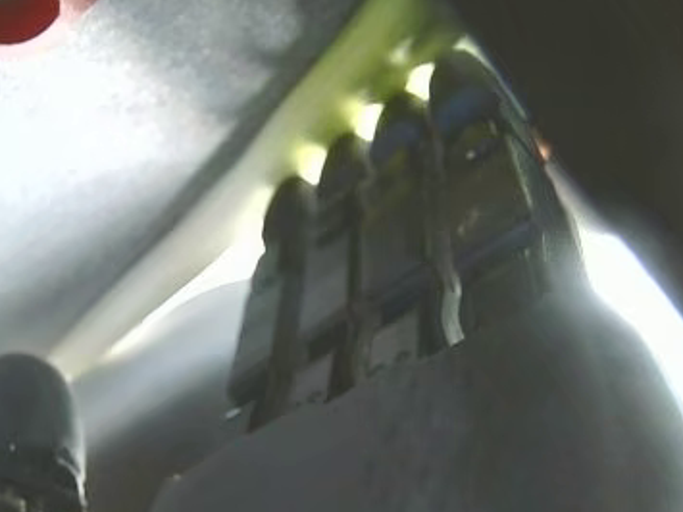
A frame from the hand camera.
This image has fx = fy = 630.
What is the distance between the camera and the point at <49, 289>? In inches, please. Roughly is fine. About 9 inches.
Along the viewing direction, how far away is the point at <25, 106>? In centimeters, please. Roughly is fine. Close to 13 centimeters.
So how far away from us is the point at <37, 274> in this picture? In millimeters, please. Its depth is about 214 millimeters.
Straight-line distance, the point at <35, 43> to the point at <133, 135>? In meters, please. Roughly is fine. Just about 0.06 meters.
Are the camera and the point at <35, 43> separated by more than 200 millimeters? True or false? false
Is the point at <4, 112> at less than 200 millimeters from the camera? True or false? true
